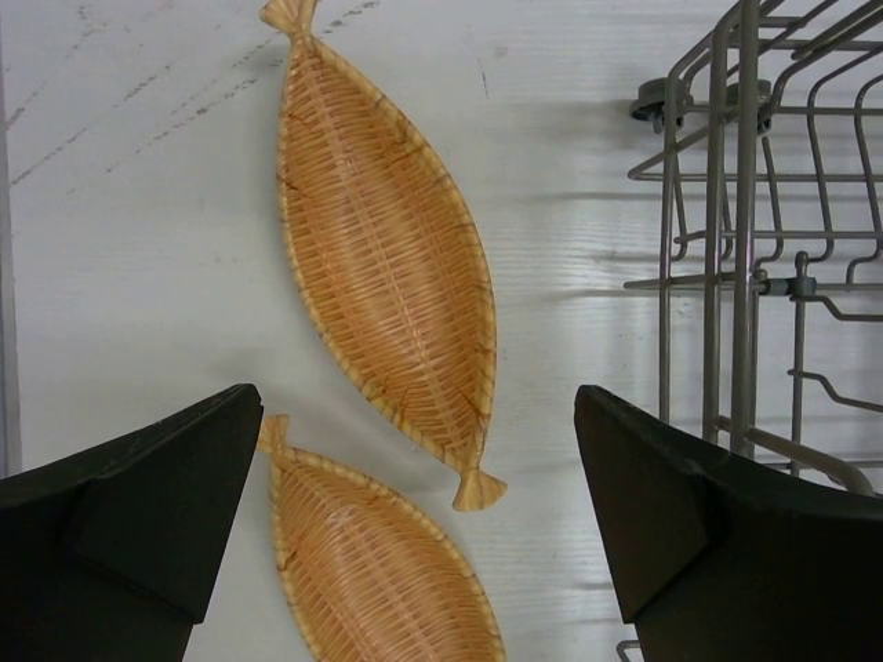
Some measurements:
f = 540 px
Prompt: To get the rack wheel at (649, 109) more centred, should the arm rotate the camera a bit left?
Response: no

Prompt: If you covered the half of the photo that does show the rack wheel, which half would stay visible, right or left?
Response: left

